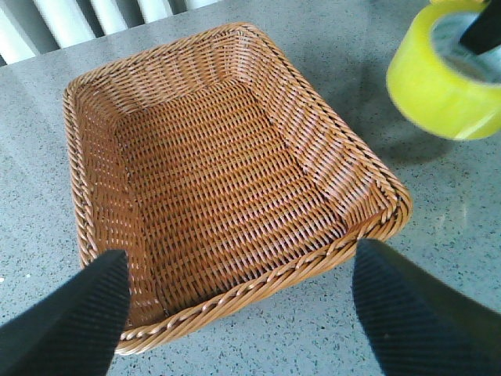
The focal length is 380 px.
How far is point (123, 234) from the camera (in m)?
0.332
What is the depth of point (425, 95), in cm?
25.5
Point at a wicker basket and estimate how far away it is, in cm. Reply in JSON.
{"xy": [236, 30], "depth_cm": 47.1}
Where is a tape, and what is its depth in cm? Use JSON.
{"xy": [439, 87], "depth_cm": 24.5}
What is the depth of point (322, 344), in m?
0.287
